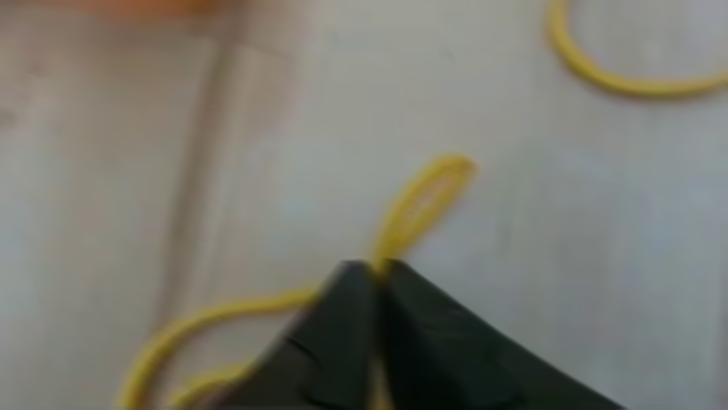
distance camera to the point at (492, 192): 10.7 cm
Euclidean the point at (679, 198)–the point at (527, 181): 2.6 cm
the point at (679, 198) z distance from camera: 10.6 cm
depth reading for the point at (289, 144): 11.0 cm
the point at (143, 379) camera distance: 9.9 cm
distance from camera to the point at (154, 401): 9.8 cm
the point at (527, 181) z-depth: 10.7 cm
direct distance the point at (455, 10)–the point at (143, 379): 8.8 cm
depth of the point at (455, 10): 11.6 cm
